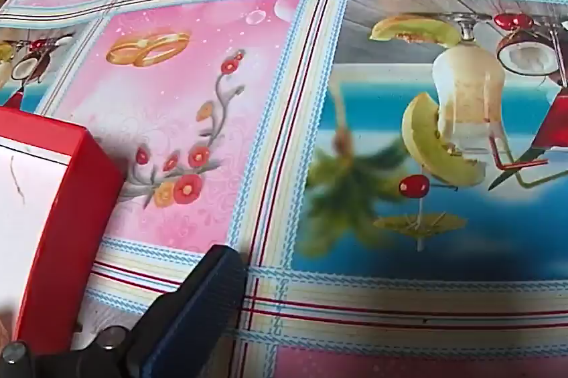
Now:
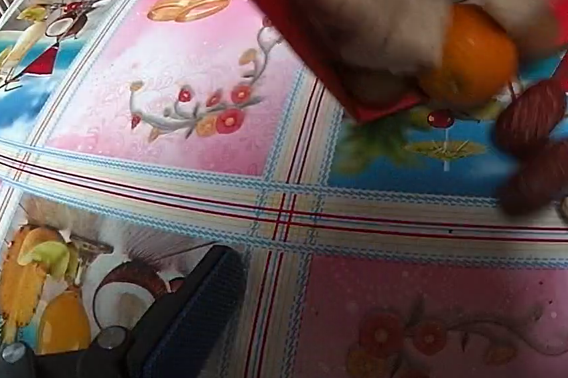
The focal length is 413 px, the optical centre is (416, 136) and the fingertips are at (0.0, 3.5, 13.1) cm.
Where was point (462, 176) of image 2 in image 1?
[437, 255]
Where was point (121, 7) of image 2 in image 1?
[82, 46]
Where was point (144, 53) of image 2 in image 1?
[102, 103]
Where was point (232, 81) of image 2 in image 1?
[189, 141]
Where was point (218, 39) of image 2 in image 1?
[175, 88]
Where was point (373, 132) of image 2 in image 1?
[339, 205]
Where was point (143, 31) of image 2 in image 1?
[101, 75]
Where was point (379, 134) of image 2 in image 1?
[345, 206]
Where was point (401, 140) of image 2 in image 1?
[370, 215]
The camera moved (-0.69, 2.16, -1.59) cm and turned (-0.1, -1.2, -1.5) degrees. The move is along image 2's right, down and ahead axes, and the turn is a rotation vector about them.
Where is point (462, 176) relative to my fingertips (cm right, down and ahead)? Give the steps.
Same point in image 1: (437, 255)
Lens distortion: small
Corrected for the turn = (437, 255) rotated by (0.1, 1.2, 1.5) degrees = (443, 255)
Parallax in y = 255 - 176 = 79 px
Pixels from centre = 255 - 136 = 119 px
Depth = (focal length · move down - pixels from centre · move ahead) / parallax = (413 · 2.16 - 119 · (-1.59)) / 79 = (892.08 - (-189.21)) / 79 = 1081.29 / 79 = 13.7 cm
Right of the camera = (x - centre x) · depth / focal length = (462 - 416) · 13.7 / 413 = 1.5 cm
Down from the camera = (y - centre y) · depth / focal length = (176 - 136) · 13.7 / 413 = 1.3 cm
Offset = (right, down, depth) - fingertips = (1.5, 1.3, 13.7) - (0.0, 3.5, 13.1) = (1.5, -2.2, 0.6) cm
Between the fingers? no
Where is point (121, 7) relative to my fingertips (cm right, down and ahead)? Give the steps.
Same point in image 1: (82, 46)
Lens distortion: too large to triangulate
Estimated depth ≈ 19.3 cm
Right of the camera ≈ -17.8 cm
Down from the camera ≈ -7.7 cm
Offset = (right, down, depth) - fingertips = (-17.8, -7.7, 19.3) - (0.0, 3.5, 13.1) = (-17.8, -11.2, 6.2) cm
Between the fingers? no
